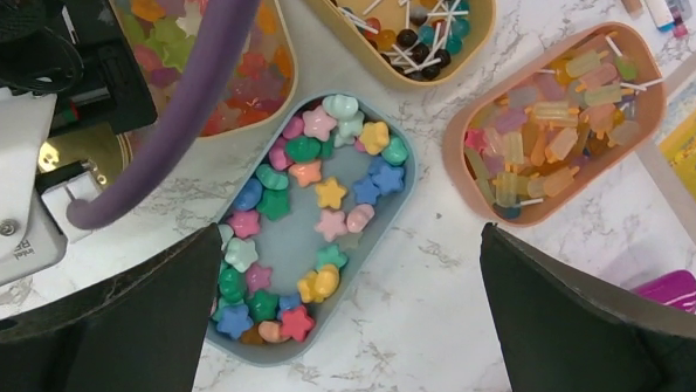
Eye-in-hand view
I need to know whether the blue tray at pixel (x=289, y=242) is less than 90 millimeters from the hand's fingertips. no
